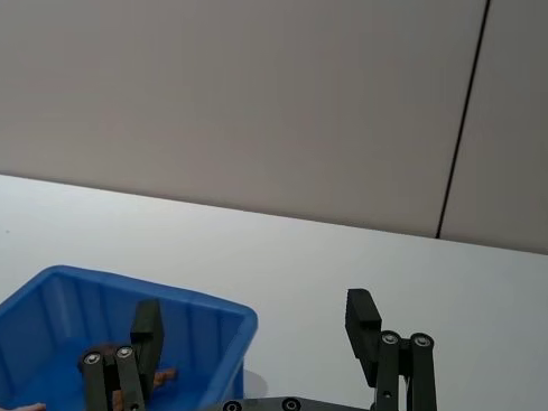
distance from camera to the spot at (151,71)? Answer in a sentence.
The spot at (151,71) is at a depth of 52.5 cm.
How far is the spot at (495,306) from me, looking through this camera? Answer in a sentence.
The range from the camera to the spot at (495,306) is 43.2 cm.
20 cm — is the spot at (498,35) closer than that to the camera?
no
